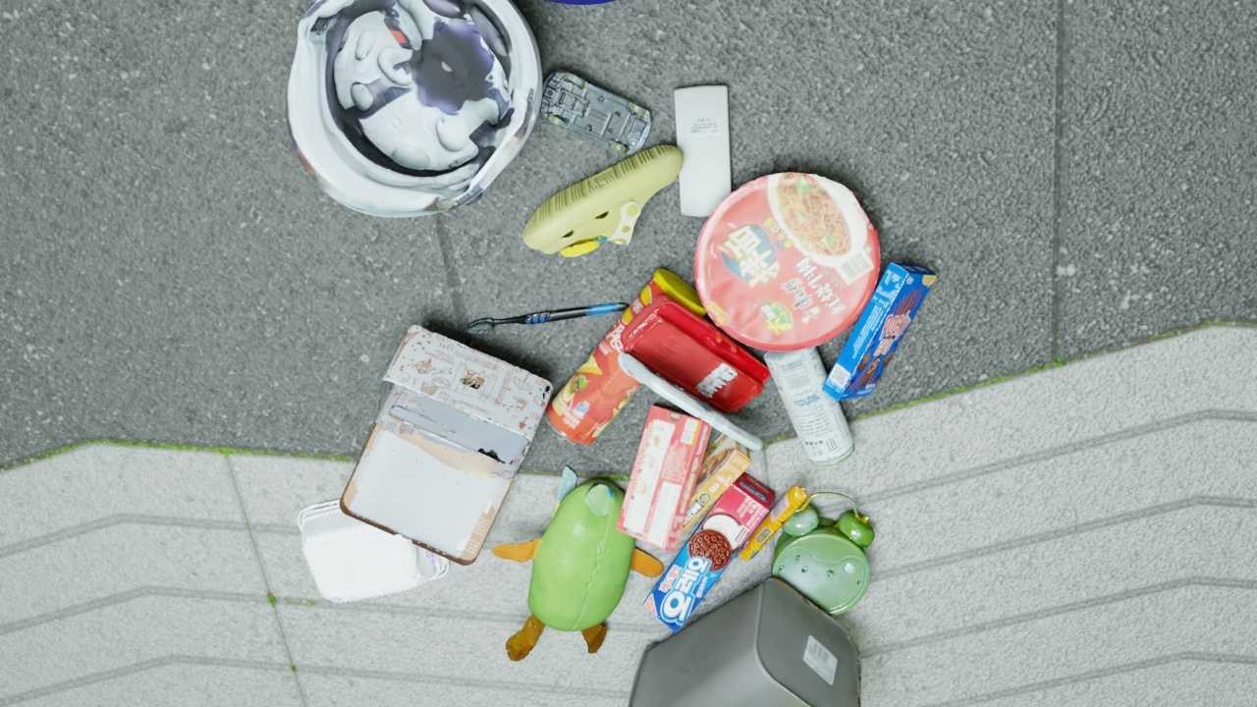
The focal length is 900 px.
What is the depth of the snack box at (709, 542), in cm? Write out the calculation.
Edge pixels: (759, 482), (658, 619)
Real size parallel to the image plane ≈ 20.7 cm
Size in the image = √((759 - 658)² + (619 - 482)²) = 170 px
Depth = focal length × real size / size in the image = 900 × 20.7 / 170 = 109.6 cm
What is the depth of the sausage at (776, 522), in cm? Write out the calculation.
Edge pixels: (738, 556), (805, 489)
Real size parallel to the image plane ≈ 11.3 cm
Size in the image = √((805 - 738)² + (556 - 489)²) = 95 px
Depth = focal length × real size / size in the image = 900 × 11.3 / 95 = 107.1 cm
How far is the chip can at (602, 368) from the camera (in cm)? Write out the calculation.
Edge pixels: (686, 282), (562, 436)
Real size parallel to the image plane ≈ 22.2 cm
Size in the image = √((686 - 562)² + (436 - 282)²) = 198 px
Depth = focal length × real size / size in the image = 900 × 22.2 / 198 = 100.9 cm
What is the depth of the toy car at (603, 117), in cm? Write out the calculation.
Edge pixels: (543, 89), (647, 137)
Real size parallel to the image plane ≈ 11.9 cm
Size in the image = √((647 - 543)² + (137 - 89)²) = 115 px
Depth = focal length × real size / size in the image = 900 × 11.9 / 115 = 93.1 cm
